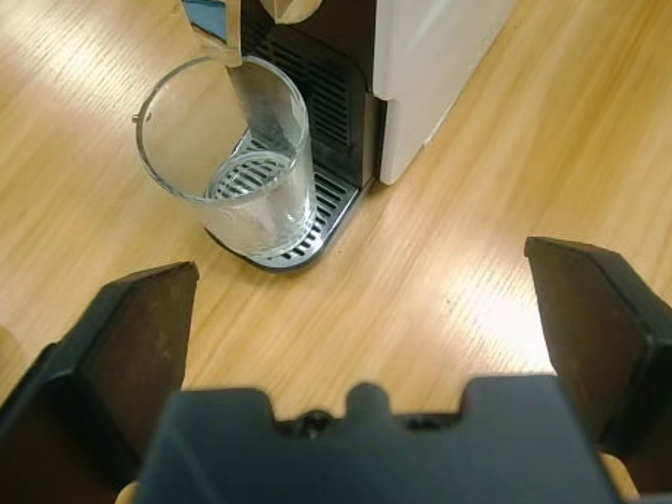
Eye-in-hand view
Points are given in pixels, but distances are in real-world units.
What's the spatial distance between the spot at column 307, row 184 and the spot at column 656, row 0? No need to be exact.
34 cm.

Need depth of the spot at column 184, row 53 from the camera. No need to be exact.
35 cm.

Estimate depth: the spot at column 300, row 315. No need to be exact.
28 cm.

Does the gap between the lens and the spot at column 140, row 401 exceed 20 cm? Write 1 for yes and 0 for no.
0

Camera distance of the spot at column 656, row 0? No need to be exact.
35 cm.

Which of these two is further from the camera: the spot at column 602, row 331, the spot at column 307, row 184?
The spot at column 307, row 184.

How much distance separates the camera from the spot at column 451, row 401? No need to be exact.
26 cm.

